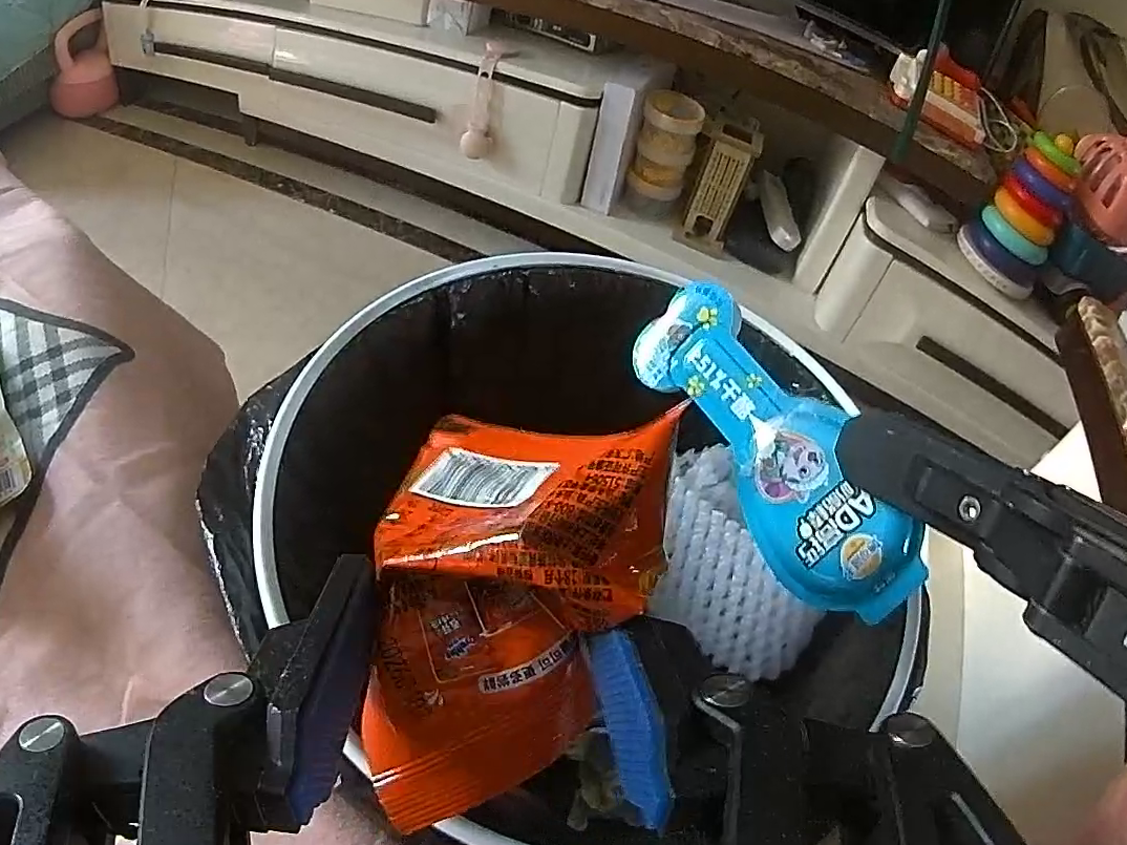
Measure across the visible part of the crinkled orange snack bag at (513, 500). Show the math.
Actual size ~ 4.5 cm
Edge pixels: (401, 485), (663, 522)
Size in pixels = sqrt((663 - 401)**2 + (522 - 485)**2) = 265 px
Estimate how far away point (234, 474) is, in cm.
18.5
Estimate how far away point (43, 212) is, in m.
0.283
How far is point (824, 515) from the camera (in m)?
0.140
